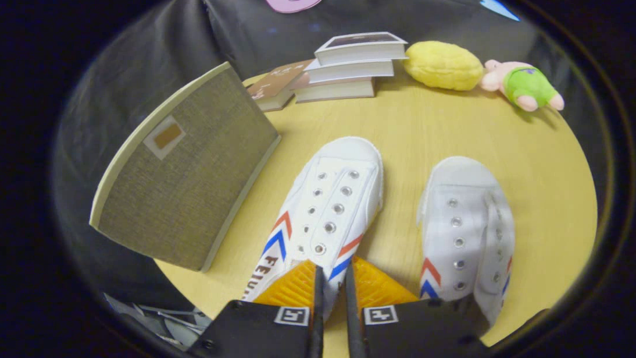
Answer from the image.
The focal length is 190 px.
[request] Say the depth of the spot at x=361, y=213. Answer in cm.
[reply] 13.8 cm
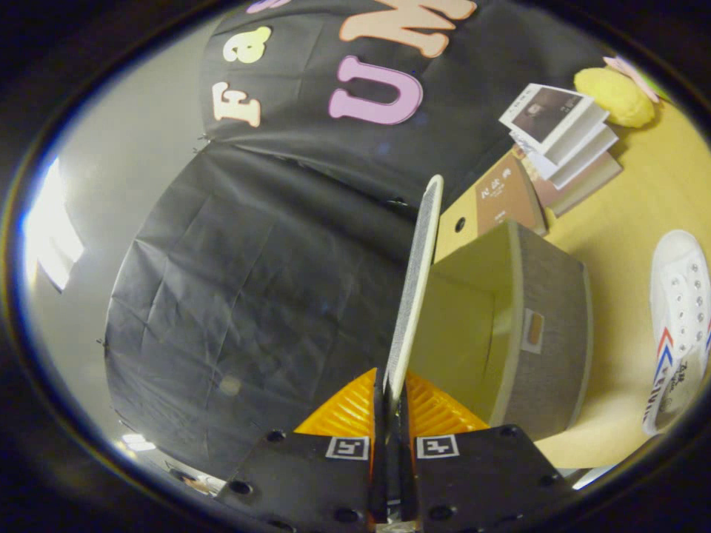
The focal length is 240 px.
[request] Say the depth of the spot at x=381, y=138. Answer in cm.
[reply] 79.5 cm
